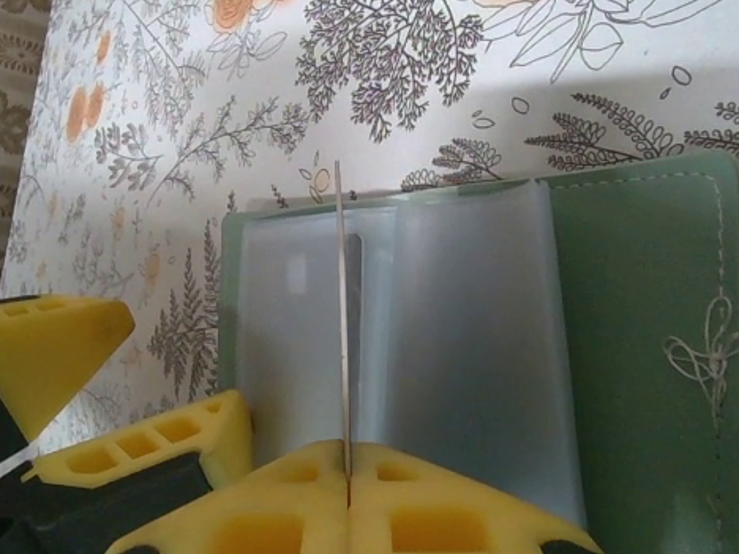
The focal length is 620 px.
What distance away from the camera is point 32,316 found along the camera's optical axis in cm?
22.5

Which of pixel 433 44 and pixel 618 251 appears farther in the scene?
pixel 433 44

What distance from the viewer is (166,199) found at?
277mm

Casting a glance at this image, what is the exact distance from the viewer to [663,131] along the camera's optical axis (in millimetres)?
114

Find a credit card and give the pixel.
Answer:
(343, 318)

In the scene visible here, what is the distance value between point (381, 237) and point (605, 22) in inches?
2.68

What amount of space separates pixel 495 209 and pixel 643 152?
1.15 inches

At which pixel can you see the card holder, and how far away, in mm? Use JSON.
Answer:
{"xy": [629, 333], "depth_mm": 115}

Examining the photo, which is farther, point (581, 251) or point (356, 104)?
point (356, 104)

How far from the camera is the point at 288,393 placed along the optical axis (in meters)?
0.175

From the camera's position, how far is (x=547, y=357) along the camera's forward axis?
116 mm

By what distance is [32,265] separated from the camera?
17.62 inches

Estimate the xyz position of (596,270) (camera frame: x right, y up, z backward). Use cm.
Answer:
(4.4, 0.1, -12.1)

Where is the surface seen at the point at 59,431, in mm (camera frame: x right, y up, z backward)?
(-182, -91, -358)

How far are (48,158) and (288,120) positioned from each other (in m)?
0.325

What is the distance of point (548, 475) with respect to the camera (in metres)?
0.114

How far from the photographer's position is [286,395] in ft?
0.574

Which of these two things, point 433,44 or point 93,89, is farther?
point 93,89
